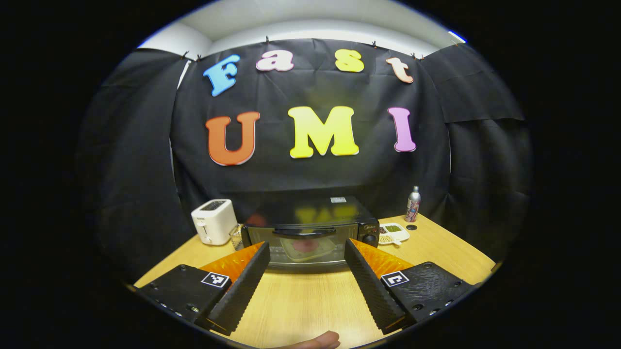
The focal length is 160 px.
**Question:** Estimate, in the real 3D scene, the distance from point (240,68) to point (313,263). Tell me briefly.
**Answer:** I'd say 1125 mm.

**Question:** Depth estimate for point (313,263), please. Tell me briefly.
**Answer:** Close to 361 mm.

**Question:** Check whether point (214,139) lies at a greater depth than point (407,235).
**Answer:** Yes.

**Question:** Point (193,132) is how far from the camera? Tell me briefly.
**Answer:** The depth is 655 mm.

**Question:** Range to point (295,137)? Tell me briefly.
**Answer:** I'd estimate 750 mm.

